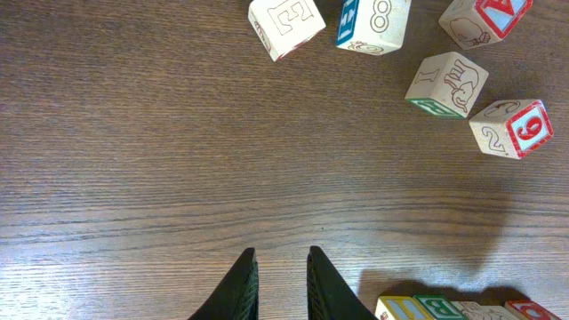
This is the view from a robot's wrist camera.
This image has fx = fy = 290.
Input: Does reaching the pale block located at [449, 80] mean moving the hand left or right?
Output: I'd say right.
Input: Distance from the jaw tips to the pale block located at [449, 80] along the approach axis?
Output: 10.8 centimetres in the pointing direction.
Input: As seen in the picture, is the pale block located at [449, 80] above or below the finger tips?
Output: In the picture, the pale block located at [449, 80] is above the finger tips.
